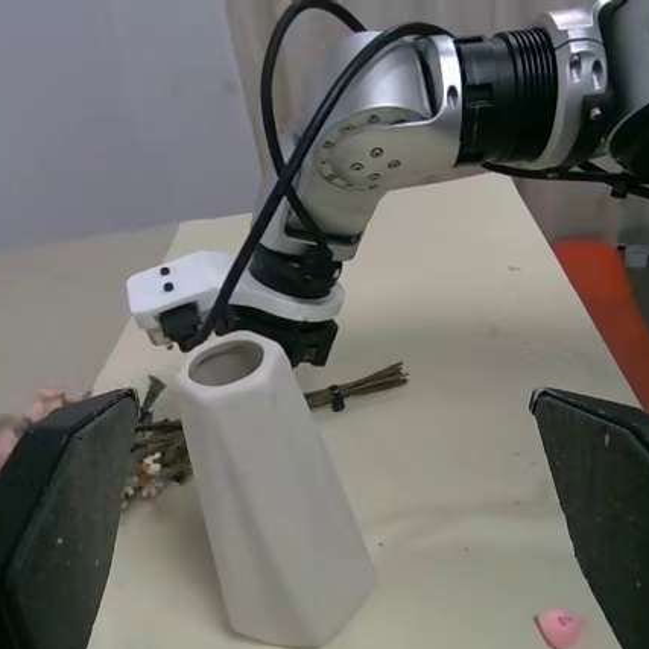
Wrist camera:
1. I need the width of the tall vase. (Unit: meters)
0.06
